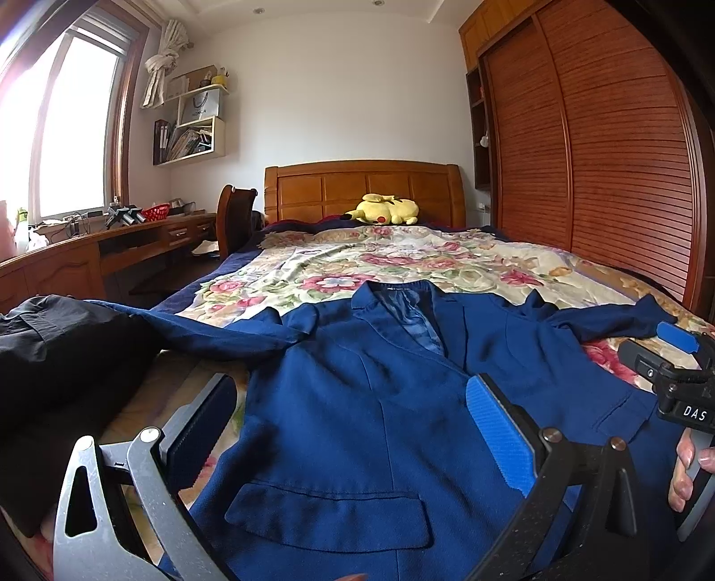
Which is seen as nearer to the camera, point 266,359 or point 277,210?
point 266,359

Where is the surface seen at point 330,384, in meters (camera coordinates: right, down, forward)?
(-0.022, 0.086, 0.278)

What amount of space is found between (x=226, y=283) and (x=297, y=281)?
8.84 inches

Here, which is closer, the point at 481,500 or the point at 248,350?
the point at 481,500

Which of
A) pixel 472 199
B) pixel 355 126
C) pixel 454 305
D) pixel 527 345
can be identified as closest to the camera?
pixel 527 345

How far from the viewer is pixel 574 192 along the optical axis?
846 millimetres

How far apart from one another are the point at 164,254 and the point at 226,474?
1.602 meters

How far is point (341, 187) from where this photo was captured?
5.841ft

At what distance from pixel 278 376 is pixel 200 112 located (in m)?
2.078

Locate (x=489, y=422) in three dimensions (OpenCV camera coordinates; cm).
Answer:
(5.2, 4.5, 8.7)

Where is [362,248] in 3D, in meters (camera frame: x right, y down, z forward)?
(0.052, -0.243, 1.267)

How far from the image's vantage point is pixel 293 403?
0.854 feet

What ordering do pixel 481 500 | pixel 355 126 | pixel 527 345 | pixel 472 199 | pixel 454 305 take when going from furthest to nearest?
pixel 472 199 → pixel 355 126 → pixel 454 305 → pixel 527 345 → pixel 481 500

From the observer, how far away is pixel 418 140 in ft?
5.796

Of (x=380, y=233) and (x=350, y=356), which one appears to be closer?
(x=350, y=356)

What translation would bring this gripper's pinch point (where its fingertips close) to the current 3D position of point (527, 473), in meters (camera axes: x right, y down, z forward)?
(0.050, 0.014, -0.075)

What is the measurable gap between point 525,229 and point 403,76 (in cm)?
147.2

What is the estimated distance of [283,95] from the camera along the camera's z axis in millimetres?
1598

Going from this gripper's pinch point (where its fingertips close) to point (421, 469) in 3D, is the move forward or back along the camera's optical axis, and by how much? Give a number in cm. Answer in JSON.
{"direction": "forward", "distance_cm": 4.7}

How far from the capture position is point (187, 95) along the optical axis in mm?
1338

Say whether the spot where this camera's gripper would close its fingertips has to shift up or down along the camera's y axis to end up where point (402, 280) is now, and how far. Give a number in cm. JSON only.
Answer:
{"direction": "up", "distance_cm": 9.0}

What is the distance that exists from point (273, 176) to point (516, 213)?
1615 millimetres

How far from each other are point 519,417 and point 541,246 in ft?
3.537

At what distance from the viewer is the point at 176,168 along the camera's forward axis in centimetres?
170.4

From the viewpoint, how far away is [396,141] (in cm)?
176.9

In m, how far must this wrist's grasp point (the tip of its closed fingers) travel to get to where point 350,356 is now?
0.216

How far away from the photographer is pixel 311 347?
1.148 feet
